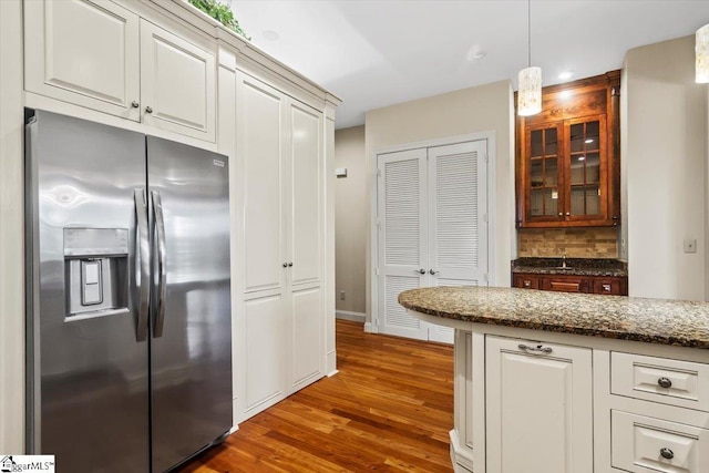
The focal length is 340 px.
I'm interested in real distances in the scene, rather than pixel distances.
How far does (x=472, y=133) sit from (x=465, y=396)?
9.83 ft

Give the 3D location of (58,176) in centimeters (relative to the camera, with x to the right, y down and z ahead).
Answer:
(-119, -24, 136)

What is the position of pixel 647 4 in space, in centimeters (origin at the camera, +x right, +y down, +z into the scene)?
(220, -174, 253)

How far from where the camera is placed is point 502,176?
3688mm

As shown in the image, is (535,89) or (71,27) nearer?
(71,27)

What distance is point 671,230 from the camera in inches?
117

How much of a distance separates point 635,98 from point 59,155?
4.25 metres

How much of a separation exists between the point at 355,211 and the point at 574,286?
118 inches

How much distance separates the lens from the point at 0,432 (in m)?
1.29

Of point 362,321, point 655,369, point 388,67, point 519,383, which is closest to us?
point 655,369

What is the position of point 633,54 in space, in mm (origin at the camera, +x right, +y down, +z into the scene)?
(2556, -1667, 3098)

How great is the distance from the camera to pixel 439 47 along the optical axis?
307 cm

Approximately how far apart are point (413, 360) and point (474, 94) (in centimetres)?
302

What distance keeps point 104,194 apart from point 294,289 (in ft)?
5.04

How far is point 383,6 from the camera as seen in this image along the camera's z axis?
2523 mm

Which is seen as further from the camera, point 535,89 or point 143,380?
point 535,89

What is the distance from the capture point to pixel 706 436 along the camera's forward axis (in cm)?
119

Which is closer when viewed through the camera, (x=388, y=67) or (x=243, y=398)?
(x=243, y=398)

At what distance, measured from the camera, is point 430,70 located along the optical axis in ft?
11.5

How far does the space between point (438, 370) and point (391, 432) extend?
114 centimetres

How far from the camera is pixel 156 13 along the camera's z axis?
180 cm

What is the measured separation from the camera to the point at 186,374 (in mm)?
1854

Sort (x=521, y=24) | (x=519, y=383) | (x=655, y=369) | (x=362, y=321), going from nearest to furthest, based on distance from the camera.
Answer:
(x=655, y=369) → (x=519, y=383) → (x=521, y=24) → (x=362, y=321)
